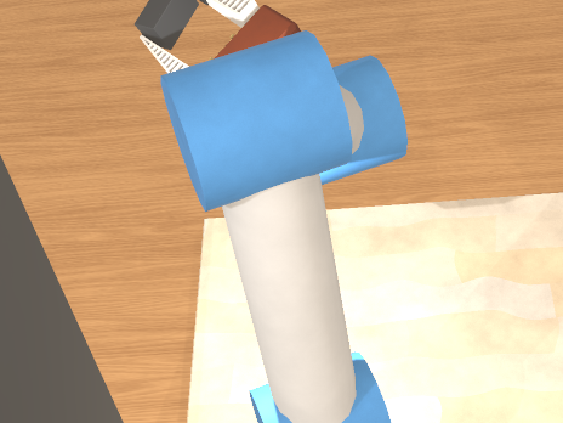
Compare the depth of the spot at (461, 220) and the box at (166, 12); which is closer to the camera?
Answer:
The box at (166, 12) is nearer.
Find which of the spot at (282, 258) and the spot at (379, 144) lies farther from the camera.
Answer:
I think the spot at (379, 144).
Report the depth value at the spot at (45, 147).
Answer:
About 2.64 meters from the camera.
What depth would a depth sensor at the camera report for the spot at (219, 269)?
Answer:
Close to 1.32 meters.
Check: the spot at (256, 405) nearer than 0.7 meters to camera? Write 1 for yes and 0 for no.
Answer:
0
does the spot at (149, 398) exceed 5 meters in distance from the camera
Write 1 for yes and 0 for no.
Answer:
0
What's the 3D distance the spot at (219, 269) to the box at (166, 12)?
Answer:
~0.37 meters
